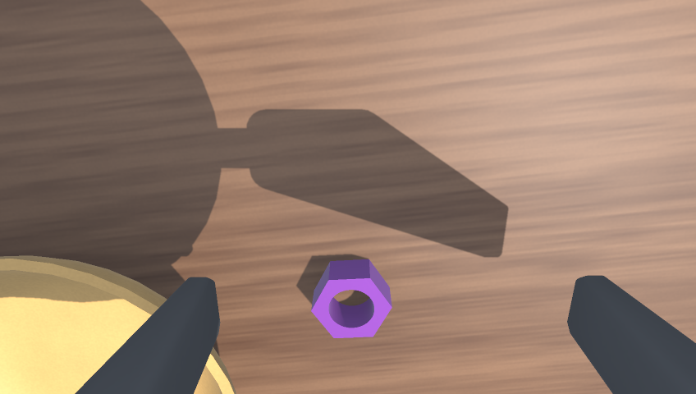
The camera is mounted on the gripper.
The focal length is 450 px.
[request] Quick one: depth of the bowl at (x=73, y=325)?
(A) 287 mm (B) 135 mm
[reply] (B)
[request] Quick one: depth of the nut at (x=349, y=315)?
(A) 35 mm (B) 68 mm (C) 132 mm
[reply] (C)
[request] Quick one: depth of the spot at pixel (x=10, y=197)?
(A) 124 mm (B) 211 mm
[reply] (A)
[request] Quick one: depth of the spot at pixel (x=630, y=31)?
(A) 203 mm (B) 106 mm
[reply] (B)
[request] Quick one: depth of the spot at pixel (x=7, y=60)?
(A) 180 mm (B) 67 mm (C) 41 mm (D) 110 mm
[reply] (D)
[request] Quick one: depth of the spot at pixel (x=93, y=293)?
(A) 46 mm (B) 130 mm (C) 77 mm (D) 27 mm
[reply] (B)
[request] How far off is the spot at pixel (x=375, y=327) from whoever took this picture?
(A) 126 mm (B) 213 mm (C) 358 mm (D) 602 mm
[reply] (A)
